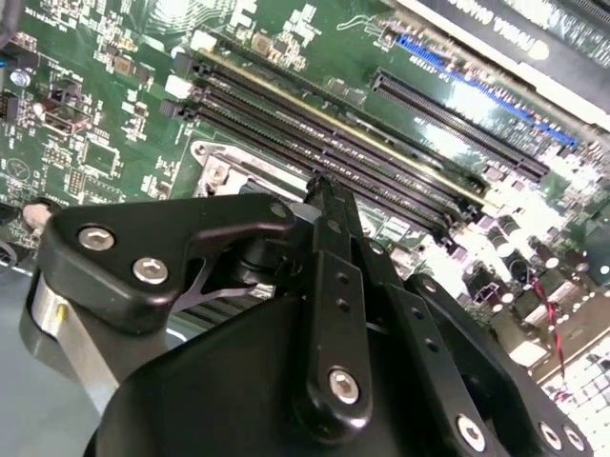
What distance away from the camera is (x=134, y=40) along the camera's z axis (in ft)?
0.542

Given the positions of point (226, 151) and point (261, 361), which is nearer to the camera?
point (261, 361)

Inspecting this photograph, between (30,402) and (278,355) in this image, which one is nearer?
(278,355)

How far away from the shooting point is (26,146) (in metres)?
0.195

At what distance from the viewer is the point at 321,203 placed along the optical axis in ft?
0.455

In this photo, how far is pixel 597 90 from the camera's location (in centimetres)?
9.7

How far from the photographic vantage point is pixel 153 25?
161 millimetres

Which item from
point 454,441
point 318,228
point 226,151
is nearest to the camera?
point 454,441

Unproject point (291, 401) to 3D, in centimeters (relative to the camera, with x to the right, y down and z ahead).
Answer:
(-0.2, 3.1, 6.6)

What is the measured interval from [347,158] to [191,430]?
146mm

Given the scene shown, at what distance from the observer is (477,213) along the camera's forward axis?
0.179 metres

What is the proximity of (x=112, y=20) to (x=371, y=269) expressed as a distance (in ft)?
0.503

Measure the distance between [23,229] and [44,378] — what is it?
0.293 ft

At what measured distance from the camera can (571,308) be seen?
0.200m

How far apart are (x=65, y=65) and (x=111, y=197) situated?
6.8cm

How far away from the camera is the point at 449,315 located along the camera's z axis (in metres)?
0.111

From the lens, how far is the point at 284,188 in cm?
19.3

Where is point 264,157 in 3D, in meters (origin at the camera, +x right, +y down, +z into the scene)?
(-0.020, -0.034, 0.188)

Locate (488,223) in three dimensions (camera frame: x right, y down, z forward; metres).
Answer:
(0.087, -0.001, 0.177)

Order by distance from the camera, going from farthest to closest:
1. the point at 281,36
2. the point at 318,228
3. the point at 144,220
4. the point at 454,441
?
1. the point at 281,36
2. the point at 318,228
3. the point at 144,220
4. the point at 454,441

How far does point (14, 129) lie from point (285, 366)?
0.662ft

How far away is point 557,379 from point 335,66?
19.5 cm
